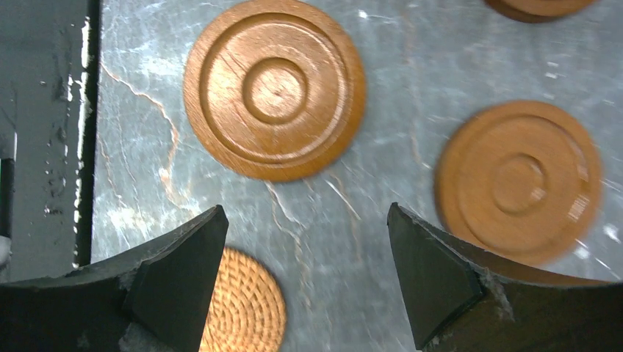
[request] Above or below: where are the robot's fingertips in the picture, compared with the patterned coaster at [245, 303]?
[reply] above
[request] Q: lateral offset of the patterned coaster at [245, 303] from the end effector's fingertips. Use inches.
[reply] left: 1.6 inches
